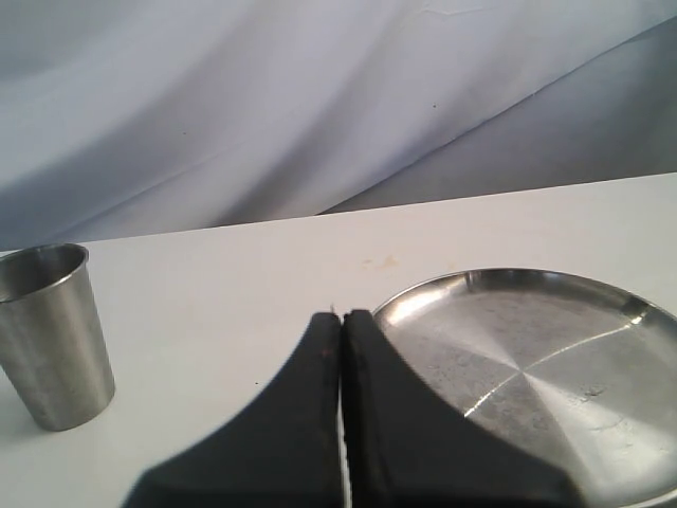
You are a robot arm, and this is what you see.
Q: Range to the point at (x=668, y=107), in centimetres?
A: 92.3
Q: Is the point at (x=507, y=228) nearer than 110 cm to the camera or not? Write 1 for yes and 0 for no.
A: 1
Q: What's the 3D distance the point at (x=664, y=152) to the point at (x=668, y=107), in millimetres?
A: 82
